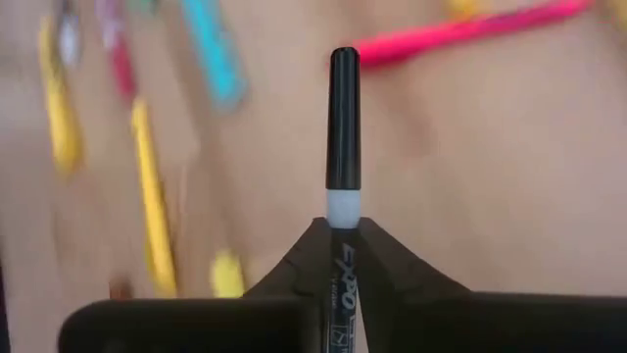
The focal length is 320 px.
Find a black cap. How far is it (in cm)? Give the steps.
Location: (343, 142)
Opposite edges: (343, 48), (343, 188)
Size in the image = 188 - 48 = 140 px
Physical size: about 4.6 cm
Distance = focal length * physical size / size in the image = 320 * 4.6 / 140 = 10.5 cm
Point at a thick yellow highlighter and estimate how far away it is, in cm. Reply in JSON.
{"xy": [160, 253], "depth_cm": 20.5}
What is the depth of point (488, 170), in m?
0.171
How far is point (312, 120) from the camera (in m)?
0.201
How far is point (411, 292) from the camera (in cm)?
6.1
